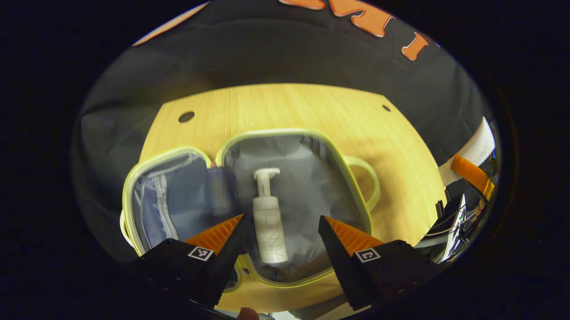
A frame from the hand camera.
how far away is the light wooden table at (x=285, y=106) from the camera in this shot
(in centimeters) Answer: 42.7 cm.
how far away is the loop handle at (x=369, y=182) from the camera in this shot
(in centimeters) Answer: 30.3 cm.
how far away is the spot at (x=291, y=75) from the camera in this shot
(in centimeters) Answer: 44.1 cm.
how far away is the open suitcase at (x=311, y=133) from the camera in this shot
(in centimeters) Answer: 28.9 cm.
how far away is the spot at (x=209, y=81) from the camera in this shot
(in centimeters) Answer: 36.4 cm.
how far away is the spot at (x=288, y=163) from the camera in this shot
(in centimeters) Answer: 31.3 cm.
